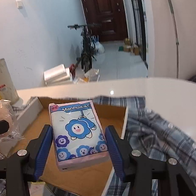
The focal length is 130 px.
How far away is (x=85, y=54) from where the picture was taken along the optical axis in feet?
5.977

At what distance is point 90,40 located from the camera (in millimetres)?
2284

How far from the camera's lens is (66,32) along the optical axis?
2055mm

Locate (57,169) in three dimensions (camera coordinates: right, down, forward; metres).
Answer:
(-0.070, 0.133, 0.207)

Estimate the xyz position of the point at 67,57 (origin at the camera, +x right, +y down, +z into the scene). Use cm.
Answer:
(-51.1, -69.9, 210.0)

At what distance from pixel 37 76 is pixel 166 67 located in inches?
56.77

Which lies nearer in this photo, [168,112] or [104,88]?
[168,112]

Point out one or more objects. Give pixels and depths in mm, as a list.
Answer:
- pink tissue pack (78, 133): 114 mm
- white round table (184, 97): 334 mm

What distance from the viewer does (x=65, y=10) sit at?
1959 millimetres

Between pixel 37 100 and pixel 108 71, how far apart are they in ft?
6.466

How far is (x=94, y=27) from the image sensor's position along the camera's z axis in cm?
357.2

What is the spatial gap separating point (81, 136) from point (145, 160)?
0.060m

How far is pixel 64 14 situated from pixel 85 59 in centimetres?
102.4

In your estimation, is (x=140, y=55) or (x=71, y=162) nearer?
(x=71, y=162)

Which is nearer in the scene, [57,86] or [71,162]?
[71,162]

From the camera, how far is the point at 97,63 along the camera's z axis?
2.586 metres

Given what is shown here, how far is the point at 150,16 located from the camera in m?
1.109

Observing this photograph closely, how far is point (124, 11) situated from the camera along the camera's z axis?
3157 mm
